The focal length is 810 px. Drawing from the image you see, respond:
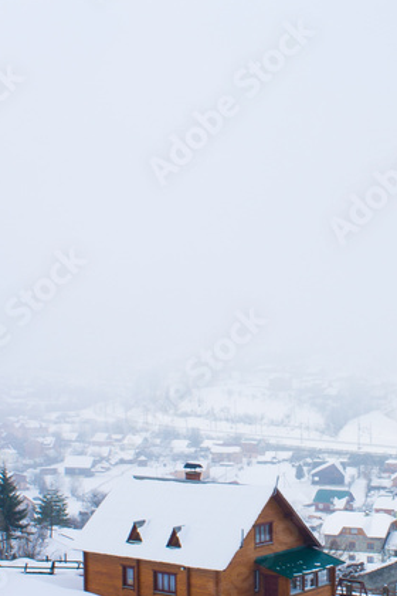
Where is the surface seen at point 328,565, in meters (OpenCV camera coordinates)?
(4.45, 9.38, 26.96)

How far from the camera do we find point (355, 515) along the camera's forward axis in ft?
229

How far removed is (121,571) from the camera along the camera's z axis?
27371mm

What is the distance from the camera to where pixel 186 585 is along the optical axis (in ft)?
84.3

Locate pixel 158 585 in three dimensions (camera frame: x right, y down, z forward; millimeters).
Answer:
(-1354, 9672, 26456)

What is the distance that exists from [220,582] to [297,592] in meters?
2.84

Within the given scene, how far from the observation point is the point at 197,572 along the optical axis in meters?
25.5

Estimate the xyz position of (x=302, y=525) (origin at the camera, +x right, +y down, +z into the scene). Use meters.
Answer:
(3.64, 8.16, 27.73)

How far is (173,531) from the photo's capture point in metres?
26.5

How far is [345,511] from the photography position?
75.8m

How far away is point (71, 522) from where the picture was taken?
6490cm

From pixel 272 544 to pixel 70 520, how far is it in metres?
41.5

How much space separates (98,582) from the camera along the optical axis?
2789cm

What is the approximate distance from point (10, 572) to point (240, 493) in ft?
30.5

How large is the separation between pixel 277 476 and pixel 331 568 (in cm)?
382

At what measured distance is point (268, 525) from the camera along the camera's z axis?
26863 mm
